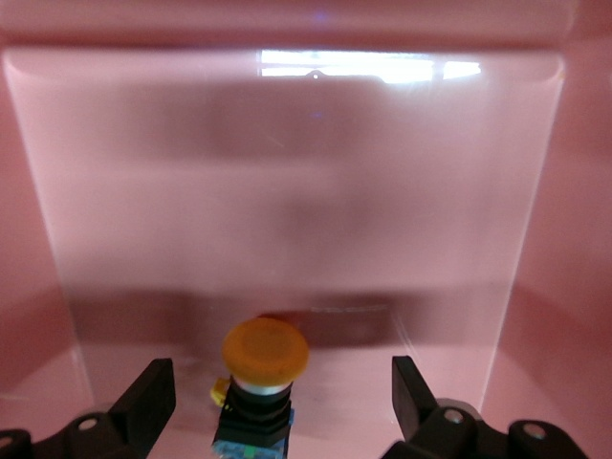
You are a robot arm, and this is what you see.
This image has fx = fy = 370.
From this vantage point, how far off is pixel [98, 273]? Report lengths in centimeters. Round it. Roughly 18 centimeters.
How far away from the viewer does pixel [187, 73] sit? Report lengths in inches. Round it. Roughly 6 inches.
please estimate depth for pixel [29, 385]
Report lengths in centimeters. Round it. Roughly 17 centimeters.
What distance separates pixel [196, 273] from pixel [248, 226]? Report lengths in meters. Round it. Roughly 0.04 meters.
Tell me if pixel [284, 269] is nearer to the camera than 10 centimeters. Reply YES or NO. NO.
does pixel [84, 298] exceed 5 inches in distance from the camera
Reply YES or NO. YES.
